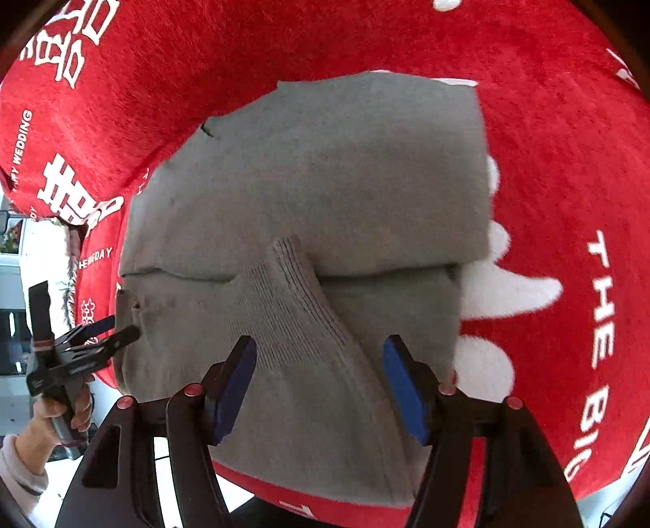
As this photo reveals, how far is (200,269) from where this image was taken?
194 millimetres

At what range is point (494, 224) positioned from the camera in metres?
0.122

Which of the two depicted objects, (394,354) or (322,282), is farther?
(322,282)

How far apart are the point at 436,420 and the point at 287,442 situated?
11.5cm

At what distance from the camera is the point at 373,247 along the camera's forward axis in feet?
0.448

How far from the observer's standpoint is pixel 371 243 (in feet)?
0.451

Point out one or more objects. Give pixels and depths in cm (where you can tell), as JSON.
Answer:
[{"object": "ribbed band", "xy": [301, 309]}, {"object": "sweater", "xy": [325, 175], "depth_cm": 16.1}]

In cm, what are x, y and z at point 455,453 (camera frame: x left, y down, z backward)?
(-3.6, 4.6, -4.5)

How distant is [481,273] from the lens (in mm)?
122

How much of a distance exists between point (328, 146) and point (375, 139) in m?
0.036

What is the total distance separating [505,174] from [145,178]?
1.776 ft

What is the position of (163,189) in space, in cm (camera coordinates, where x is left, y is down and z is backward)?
(21.2, -11.9, -28.0)

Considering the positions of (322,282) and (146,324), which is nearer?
(322,282)

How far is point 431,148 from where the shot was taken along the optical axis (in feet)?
0.437

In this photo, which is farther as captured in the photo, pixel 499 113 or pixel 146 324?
pixel 146 324

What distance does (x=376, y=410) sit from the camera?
11.9 centimetres

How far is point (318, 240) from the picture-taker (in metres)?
0.153

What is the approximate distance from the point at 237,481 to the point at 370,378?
19.3 centimetres
